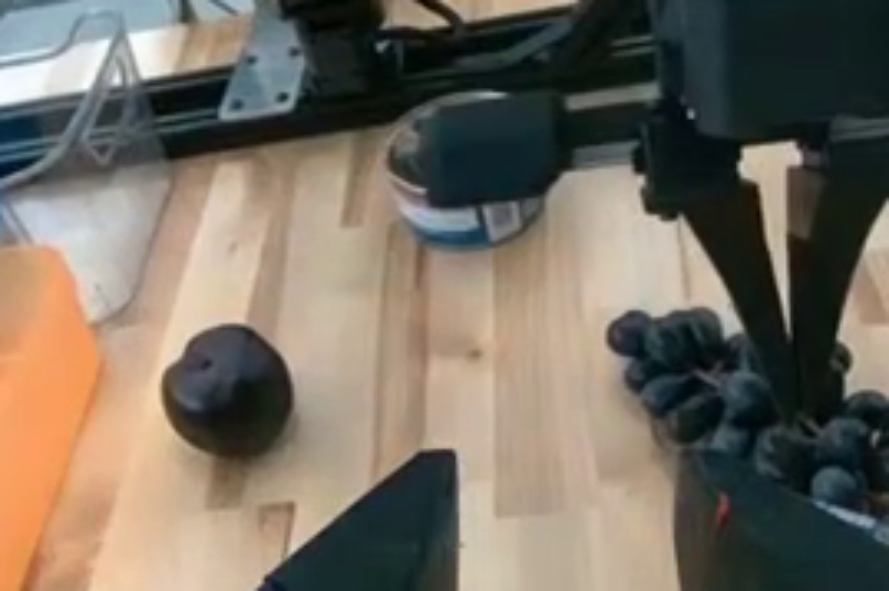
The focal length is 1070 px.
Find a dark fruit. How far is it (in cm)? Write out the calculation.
Location: (226, 391)
Edge pixels: (185, 350), (276, 441)
Size in the image = √((276 - 185)² + (441 - 350)²) = 129 px
Physical size ≈ 5.7 cm
Depth = focal length × physical size / size in the image = 1070 × 5.7 / 129 = 47.3 cm
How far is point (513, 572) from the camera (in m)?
0.419
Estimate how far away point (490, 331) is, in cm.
51.9
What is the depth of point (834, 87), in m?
0.225
